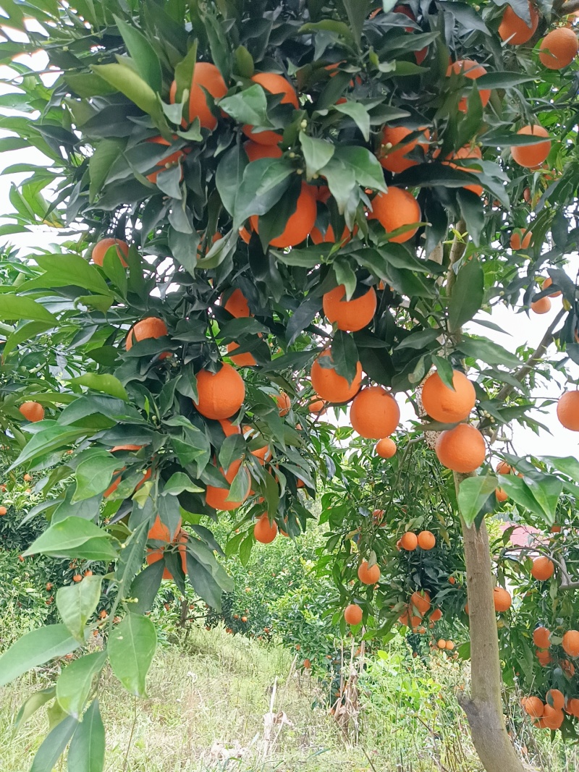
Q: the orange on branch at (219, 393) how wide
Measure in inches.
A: The orange on branch at (219, 393): about 2.9 in.
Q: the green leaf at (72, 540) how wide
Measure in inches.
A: The green leaf at (72, 540): about 1.6 in.
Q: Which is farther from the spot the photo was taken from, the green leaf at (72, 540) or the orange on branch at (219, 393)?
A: Looks like the orange on branch.
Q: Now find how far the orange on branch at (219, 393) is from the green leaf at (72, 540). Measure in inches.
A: I get 14.4 in.
